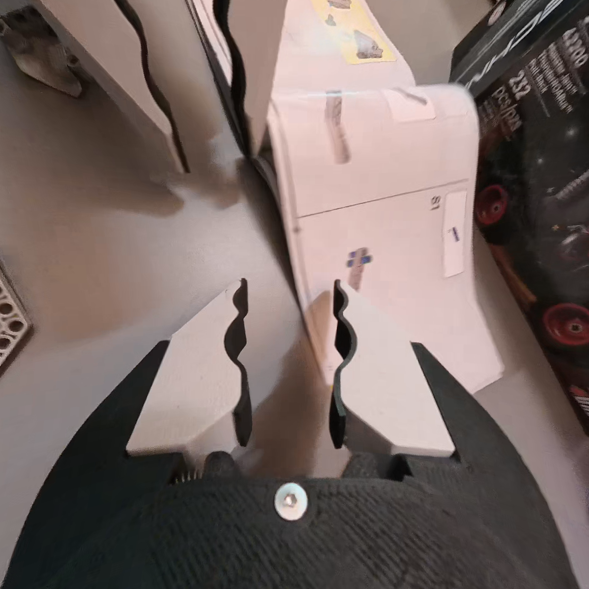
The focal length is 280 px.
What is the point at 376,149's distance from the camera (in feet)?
0.524

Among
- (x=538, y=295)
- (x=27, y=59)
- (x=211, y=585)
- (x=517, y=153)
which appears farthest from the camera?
(x=538, y=295)

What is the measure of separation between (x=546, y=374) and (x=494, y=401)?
57mm

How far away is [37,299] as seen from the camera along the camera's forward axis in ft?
0.411

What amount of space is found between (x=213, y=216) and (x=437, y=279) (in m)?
0.151

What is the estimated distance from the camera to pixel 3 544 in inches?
4.23

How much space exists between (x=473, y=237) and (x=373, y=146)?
0.112 metres

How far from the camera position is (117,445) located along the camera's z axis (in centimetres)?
6.0

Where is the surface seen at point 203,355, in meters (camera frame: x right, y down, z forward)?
(-0.028, 0.019, 0.085)

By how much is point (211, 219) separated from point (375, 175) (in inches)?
3.78

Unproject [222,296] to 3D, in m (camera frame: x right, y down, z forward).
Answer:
(-0.030, 0.001, 0.115)

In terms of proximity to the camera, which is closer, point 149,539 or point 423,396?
point 149,539

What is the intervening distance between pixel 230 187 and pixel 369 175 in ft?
0.258

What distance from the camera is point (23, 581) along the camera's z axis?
4.1 cm

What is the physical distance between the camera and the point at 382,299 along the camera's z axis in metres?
0.178

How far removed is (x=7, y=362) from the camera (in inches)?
4.65

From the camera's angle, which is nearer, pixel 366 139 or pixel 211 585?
pixel 211 585

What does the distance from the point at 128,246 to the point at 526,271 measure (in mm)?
255

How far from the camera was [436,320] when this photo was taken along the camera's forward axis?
19.0 cm

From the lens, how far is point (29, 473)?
0.114 metres

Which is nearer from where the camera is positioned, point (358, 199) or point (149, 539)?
point (149, 539)

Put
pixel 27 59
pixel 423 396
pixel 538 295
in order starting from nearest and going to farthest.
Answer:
pixel 423 396
pixel 27 59
pixel 538 295

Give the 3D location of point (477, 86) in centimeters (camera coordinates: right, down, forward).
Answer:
(11.7, -13.3, 18.7)
